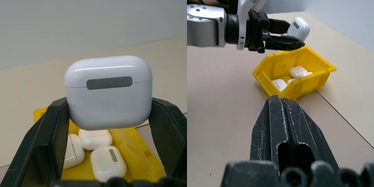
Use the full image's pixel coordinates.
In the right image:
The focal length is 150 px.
Question: How do the surface at (190, 41) and the surface at (346, 106) compare, which is closer to the camera? Use a full sentence.
Answer: Between the surface at (190, 41) and the surface at (346, 106), the one more in the foreground is the surface at (190, 41).

Question: Please tell me the depth of the bin located at (317, 80) as seen from the camera. Use a full sentence.
Answer: The distance between the lens and the bin located at (317, 80) is 38.5 cm.

Question: camera to the surface at (342, 93) distance pls
Use a full sentence.
Answer: Along the camera's viewing axis, the surface at (342, 93) is 43.8 cm out.

Question: Can you tell how far the surface at (322, 172) is from the camera? Use a full sentence.
Answer: The camera sees the surface at (322, 172) at a depth of 5.0 cm.

Question: Can you tell how far the surface at (357, 127) is from the camera? Tell me briefly.
Answer: The surface at (357, 127) sits 36.6 cm from the camera.

